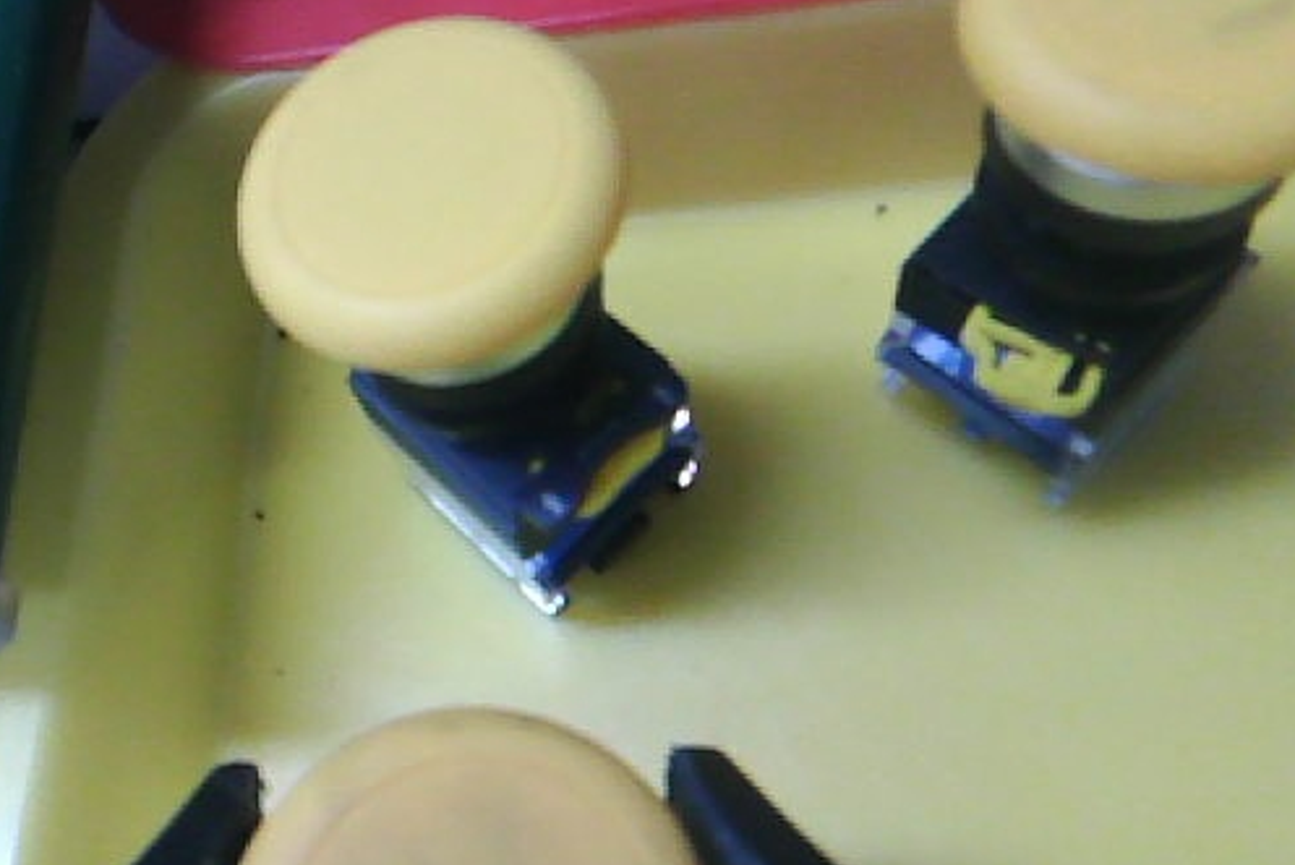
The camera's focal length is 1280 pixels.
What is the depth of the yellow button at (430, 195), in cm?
12.5
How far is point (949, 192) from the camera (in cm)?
19.4
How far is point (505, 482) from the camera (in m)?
0.15
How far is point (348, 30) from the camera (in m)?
0.19
